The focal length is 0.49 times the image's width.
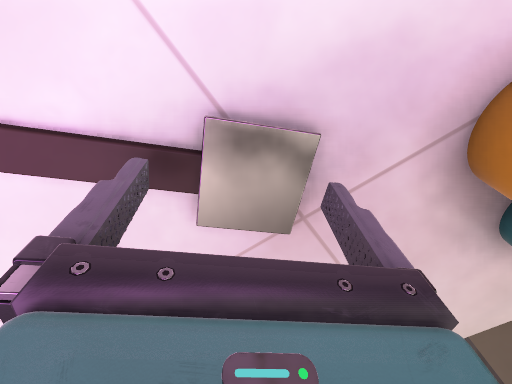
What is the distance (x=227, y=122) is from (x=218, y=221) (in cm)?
7.6

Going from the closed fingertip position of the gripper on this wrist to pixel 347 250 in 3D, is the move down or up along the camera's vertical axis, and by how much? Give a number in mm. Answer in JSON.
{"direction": "down", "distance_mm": 35}

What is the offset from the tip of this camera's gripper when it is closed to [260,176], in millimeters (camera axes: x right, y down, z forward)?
(13, -6, 15)

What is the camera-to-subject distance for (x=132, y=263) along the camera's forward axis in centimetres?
6.9

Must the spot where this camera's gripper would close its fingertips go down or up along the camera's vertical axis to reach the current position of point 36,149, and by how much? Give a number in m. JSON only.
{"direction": "up", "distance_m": 0.022}

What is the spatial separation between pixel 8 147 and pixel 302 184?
188 mm

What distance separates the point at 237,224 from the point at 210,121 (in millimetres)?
81

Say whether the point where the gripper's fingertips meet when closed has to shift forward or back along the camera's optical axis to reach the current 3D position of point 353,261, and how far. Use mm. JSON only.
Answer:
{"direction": "back", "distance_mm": 36}

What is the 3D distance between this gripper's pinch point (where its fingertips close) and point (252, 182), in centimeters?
1.9

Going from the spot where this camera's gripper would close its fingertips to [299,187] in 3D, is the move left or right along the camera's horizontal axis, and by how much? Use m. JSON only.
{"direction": "right", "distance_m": 0.041}

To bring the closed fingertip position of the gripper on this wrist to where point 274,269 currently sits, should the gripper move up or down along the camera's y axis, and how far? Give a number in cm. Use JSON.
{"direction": "down", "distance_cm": 2.7}

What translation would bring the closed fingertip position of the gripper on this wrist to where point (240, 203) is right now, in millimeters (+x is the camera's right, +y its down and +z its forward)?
(-2, 13, 26)

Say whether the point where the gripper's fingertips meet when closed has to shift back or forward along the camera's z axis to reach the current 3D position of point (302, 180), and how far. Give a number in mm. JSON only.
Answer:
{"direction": "forward", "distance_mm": 19}

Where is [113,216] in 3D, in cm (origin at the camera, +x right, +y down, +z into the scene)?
(-5.9, 1.0, 10.9)

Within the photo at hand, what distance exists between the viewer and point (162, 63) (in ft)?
0.492

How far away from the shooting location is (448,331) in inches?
2.69

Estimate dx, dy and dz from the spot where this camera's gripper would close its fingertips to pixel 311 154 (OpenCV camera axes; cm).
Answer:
(4.6, -2.0, 0.9)

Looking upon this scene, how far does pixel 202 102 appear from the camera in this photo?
16.2 centimetres

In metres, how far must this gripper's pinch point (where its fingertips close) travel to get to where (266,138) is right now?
0.034

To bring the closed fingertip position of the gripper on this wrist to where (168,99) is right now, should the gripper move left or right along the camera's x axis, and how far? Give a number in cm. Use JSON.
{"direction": "left", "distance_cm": 4.4}
